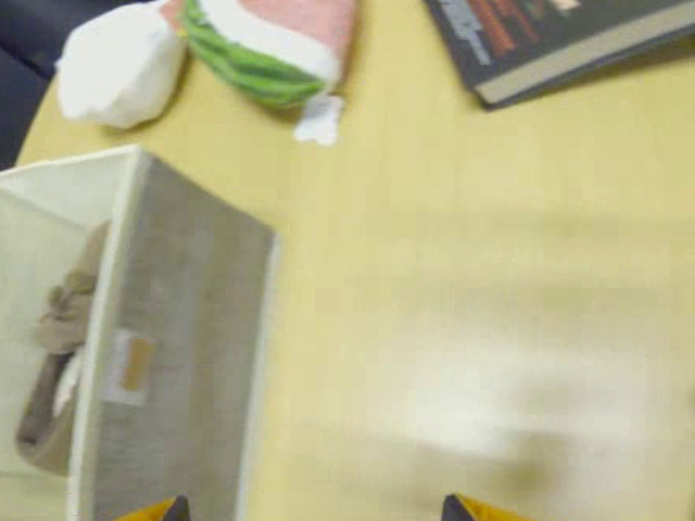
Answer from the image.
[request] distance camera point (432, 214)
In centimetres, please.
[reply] 36.9 centimetres
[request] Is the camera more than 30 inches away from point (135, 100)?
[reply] nope
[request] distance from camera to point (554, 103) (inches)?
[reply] 14.4 inches
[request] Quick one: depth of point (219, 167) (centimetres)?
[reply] 45.5 centimetres
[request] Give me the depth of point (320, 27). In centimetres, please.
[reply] 36.4 centimetres
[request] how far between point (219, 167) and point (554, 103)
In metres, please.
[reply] 0.300 metres
